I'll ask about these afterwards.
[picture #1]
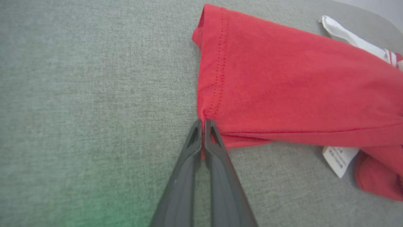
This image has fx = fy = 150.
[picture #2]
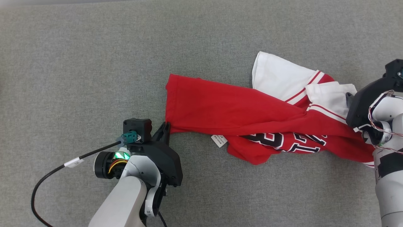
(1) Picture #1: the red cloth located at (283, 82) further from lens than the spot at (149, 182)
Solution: Yes.
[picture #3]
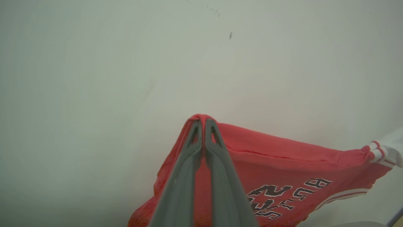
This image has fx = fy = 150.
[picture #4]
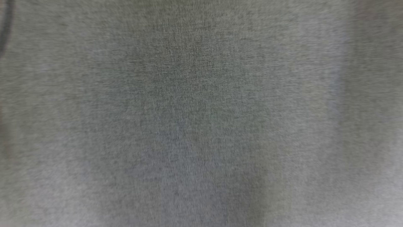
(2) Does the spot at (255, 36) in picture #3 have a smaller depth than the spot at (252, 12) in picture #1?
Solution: No.
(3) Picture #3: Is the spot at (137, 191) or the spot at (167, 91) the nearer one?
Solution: The spot at (167, 91).
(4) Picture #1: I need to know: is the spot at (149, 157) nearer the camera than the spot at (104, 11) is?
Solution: Yes.
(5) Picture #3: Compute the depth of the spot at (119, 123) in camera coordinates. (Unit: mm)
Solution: 219 millimeters.
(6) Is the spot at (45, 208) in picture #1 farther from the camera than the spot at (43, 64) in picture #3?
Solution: No.
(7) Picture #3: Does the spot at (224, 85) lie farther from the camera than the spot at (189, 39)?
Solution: Yes.
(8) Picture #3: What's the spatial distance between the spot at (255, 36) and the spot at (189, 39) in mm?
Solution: 104 millimeters.
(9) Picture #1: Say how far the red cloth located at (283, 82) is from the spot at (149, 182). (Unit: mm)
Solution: 112 millimeters.
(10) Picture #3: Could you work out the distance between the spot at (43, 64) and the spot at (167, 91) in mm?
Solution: 152 millimeters.
